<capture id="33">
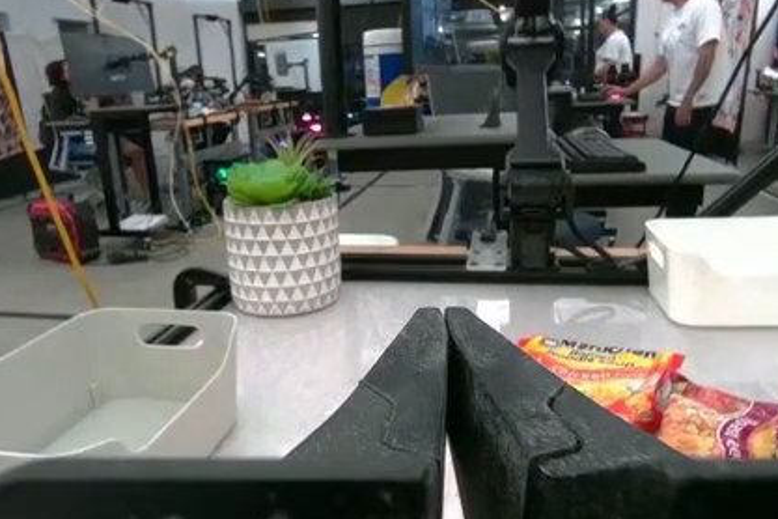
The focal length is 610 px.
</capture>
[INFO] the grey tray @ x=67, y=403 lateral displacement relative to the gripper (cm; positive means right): -25.9
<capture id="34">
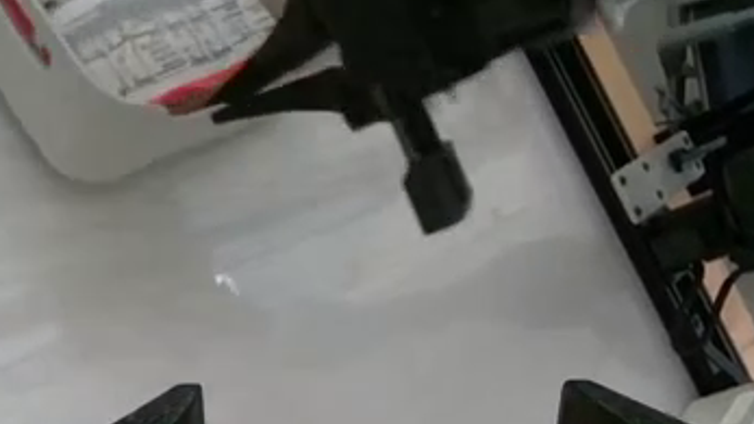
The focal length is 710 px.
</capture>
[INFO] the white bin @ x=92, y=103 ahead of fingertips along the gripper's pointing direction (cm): 20.0
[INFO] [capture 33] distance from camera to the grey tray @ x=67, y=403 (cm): 46.2
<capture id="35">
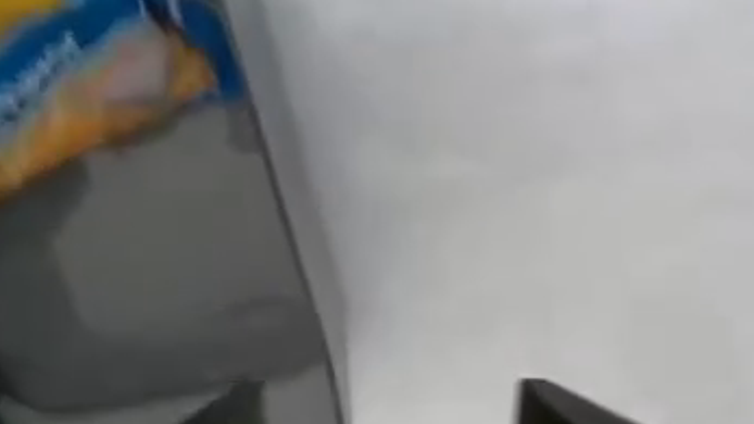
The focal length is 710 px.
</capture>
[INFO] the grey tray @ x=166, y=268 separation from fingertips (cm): 12.9
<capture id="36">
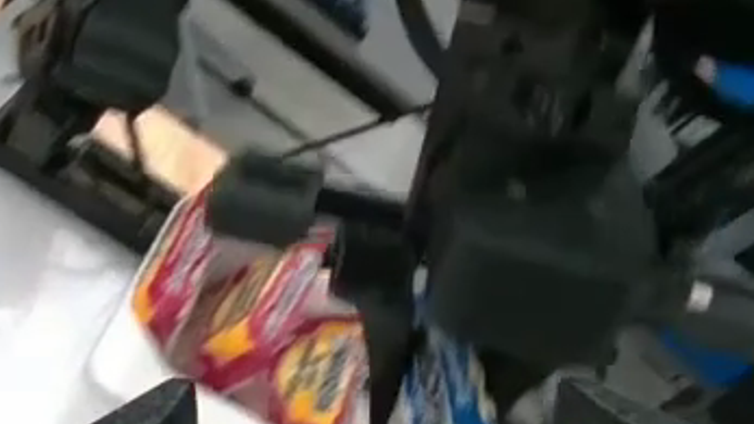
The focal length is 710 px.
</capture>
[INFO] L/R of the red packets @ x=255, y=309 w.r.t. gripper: left
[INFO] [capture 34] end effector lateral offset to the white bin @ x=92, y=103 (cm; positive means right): -10.6
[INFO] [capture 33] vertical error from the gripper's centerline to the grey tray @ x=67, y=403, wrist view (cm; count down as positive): 22.0
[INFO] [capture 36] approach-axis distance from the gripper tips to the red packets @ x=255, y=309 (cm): 31.7
